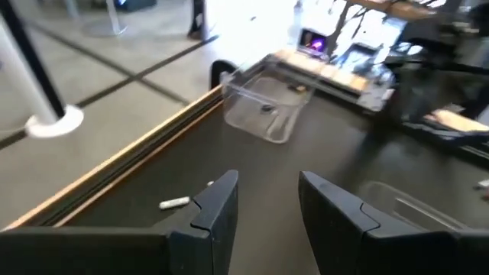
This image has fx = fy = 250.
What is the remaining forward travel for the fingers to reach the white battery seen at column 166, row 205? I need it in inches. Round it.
~9 in

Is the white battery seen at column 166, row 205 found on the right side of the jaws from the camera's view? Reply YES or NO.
NO

